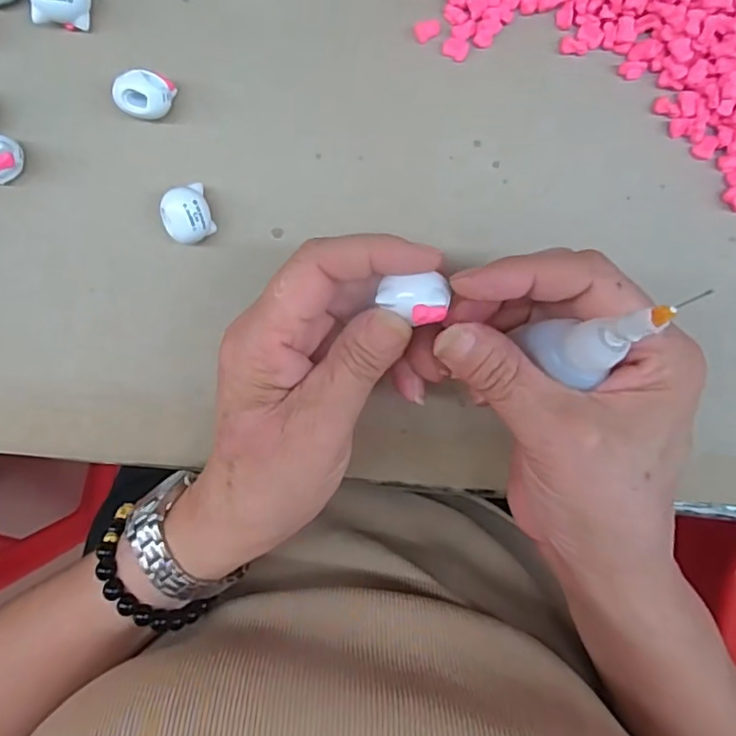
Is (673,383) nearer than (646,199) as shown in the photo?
Yes

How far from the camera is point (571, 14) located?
251mm

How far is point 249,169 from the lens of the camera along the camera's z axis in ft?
0.856

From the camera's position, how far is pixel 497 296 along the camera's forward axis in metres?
0.199

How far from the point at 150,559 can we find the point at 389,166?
0.196 m

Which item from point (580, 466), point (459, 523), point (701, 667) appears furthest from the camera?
point (459, 523)

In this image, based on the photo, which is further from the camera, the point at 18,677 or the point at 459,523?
the point at 459,523

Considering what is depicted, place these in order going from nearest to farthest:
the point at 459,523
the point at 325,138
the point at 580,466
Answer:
1. the point at 580,466
2. the point at 325,138
3. the point at 459,523

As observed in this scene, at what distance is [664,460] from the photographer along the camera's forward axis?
0.658 feet

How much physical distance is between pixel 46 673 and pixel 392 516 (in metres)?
0.175

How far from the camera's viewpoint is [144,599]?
0.243 meters

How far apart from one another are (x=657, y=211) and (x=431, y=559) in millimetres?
206

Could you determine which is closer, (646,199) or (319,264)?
(319,264)

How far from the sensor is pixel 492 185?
263 mm

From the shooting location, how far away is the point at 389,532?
1.076ft

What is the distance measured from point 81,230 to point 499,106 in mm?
208

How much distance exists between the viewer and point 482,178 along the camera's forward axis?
0.262 m

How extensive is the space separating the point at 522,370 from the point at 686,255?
131 mm

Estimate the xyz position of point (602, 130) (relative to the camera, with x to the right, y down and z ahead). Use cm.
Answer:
(10.8, -11.2, 26.3)

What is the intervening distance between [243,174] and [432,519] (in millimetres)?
211

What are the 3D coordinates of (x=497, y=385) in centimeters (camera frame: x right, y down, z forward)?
(4.2, 0.4, 19.9)

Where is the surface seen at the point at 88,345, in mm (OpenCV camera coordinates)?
(-136, -12, 268)

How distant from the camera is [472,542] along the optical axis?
33.0 centimetres
